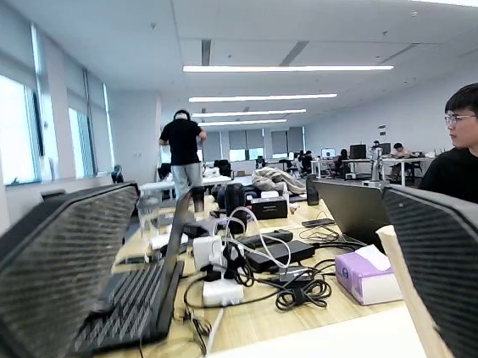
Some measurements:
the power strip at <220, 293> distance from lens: 22.6 inches
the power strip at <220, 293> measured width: 3.5 inches
